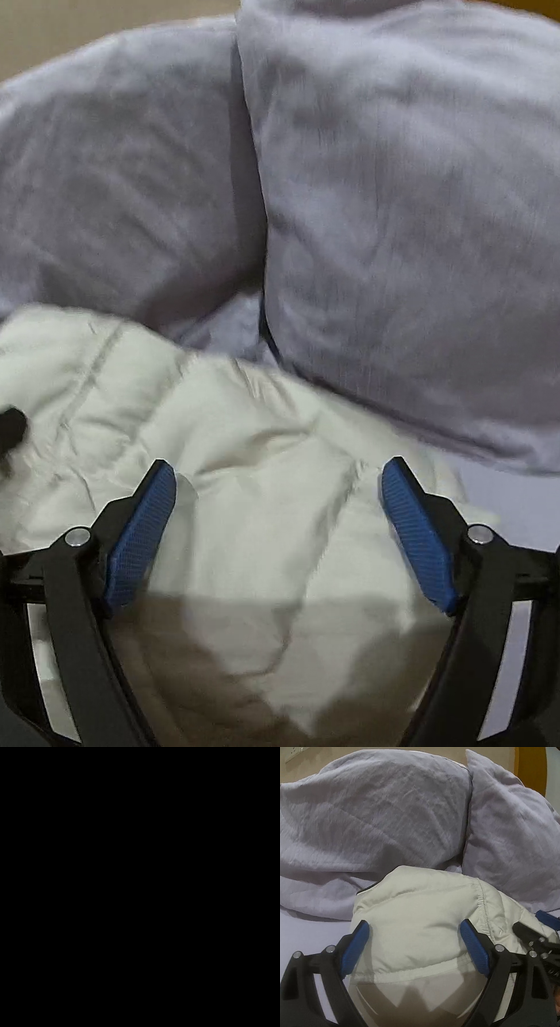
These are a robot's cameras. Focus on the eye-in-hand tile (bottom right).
Tell me the distance from the viewpoint to the cream puffy jacket located at 415,897.
(A) 189 millimetres
(B) 128 millimetres
(C) 86 millimetres
(D) 58 millimetres
B
Camera distance of pixel 422,946?
(A) 171 millimetres
(B) 102 millimetres
(C) 286 millimetres
B
How much distance separates the camera from pixel 383,839?
(A) 181 millimetres
(B) 306 millimetres
(C) 519 millimetres
A
What's the range from the camera to pixel 355,809?
(A) 147 millimetres
(B) 314 millimetres
A
Next, the distance between pixel 433,814 and the cream puffy jacket located at 415,897.
(A) 86 millimetres
(B) 142 millimetres
B
